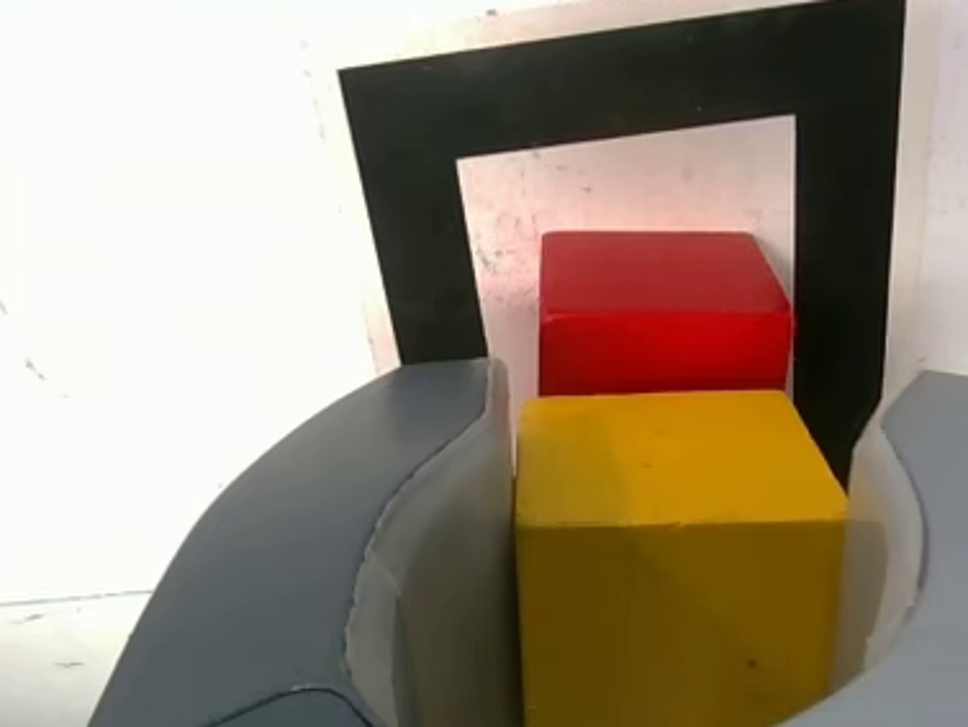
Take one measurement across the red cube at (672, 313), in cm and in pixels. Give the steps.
Real span: about 3.9 cm
Opposite edges: (540, 313), (789, 313)
Apparent span = 789 - 540 = 249 px
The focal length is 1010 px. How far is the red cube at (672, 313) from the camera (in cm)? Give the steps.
Depth = focal length * real span / apparent span = 1010 * 3.9 / 249 = 15.8 cm
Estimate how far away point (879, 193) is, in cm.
18.4
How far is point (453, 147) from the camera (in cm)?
18.2
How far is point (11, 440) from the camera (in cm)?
21.8
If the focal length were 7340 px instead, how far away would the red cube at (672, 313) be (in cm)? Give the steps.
Depth = focal length * real span / apparent span = 7340 * 3.9 / 249 = 115.0 cm
